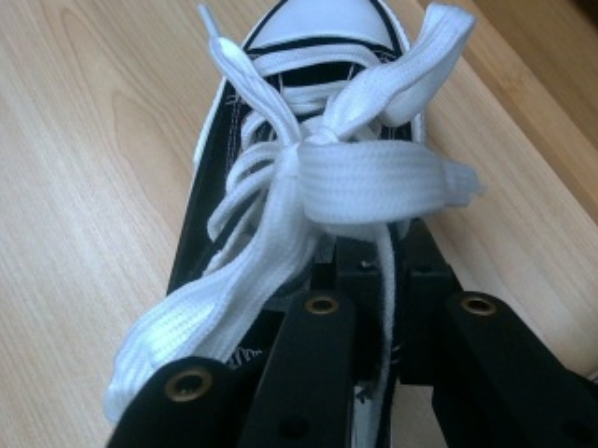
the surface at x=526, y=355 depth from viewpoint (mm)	57
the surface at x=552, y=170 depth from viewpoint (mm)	205
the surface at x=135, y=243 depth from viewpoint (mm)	197
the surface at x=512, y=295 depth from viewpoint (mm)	190
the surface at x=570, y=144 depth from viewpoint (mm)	199
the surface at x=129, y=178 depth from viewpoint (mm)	205
